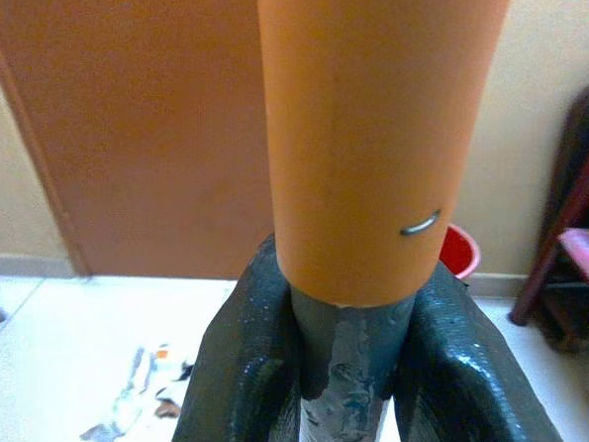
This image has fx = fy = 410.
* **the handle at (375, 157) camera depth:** 5.8cm
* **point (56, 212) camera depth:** 109.0cm
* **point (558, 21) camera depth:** 79.1cm
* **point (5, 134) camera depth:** 97.4cm
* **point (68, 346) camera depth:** 100.7cm
